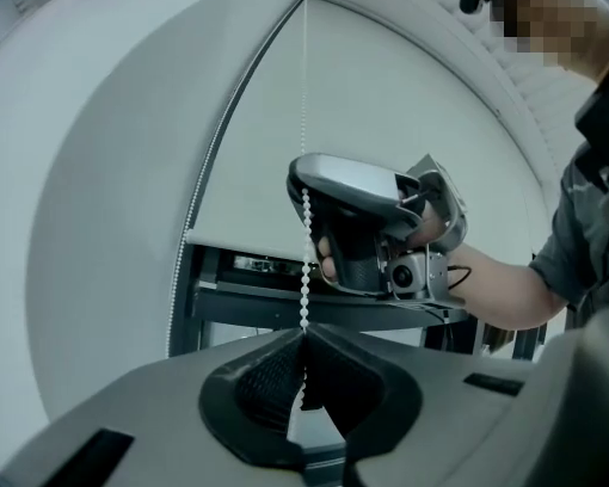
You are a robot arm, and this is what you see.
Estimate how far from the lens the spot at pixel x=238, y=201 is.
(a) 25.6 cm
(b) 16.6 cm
(a)

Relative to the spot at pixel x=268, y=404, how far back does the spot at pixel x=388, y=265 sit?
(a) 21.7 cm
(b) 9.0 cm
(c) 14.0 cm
(b)

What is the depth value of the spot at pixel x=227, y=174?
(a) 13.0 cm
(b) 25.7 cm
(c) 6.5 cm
(b)

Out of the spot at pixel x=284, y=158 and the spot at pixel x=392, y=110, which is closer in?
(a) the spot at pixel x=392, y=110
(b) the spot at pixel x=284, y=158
(b)

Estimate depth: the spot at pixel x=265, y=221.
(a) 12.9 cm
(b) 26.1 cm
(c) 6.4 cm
(b)

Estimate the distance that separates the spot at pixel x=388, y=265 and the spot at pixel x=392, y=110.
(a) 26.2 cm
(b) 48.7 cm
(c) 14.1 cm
(b)

